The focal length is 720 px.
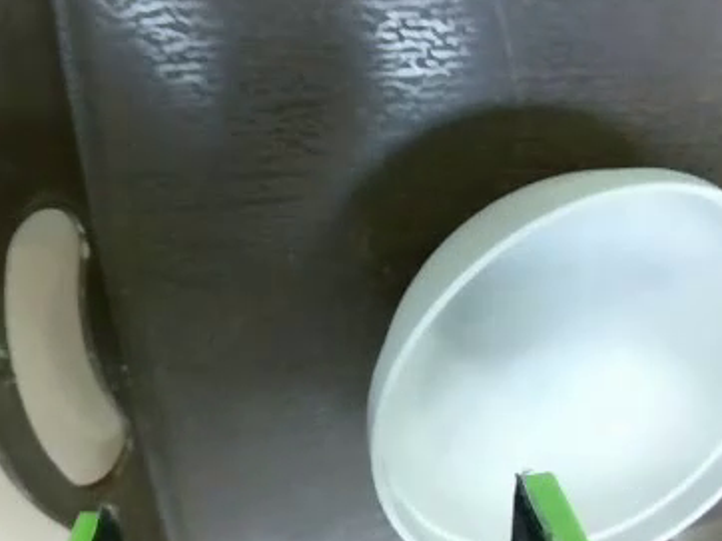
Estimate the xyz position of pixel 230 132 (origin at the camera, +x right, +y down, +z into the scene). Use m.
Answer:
(-0.032, -0.034, 0.173)

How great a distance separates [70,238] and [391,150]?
8.5cm

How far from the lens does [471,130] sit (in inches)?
7.34

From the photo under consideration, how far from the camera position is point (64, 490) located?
202 millimetres

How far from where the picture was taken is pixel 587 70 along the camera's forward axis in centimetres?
19.0

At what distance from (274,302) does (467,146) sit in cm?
6.7

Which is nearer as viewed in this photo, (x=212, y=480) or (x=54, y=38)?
(x=54, y=38)

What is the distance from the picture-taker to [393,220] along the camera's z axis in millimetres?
193

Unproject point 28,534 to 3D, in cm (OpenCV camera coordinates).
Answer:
(-11.0, 9.1, 21.7)

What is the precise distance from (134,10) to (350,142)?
6.2 centimetres

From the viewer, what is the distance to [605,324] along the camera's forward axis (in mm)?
201

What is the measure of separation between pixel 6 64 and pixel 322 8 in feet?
0.249

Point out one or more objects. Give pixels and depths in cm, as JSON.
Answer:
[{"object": "bowl", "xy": [591, 372], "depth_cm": 20.7}]

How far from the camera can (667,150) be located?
20.5 cm

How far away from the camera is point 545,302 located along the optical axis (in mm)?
195

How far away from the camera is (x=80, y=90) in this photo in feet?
0.520
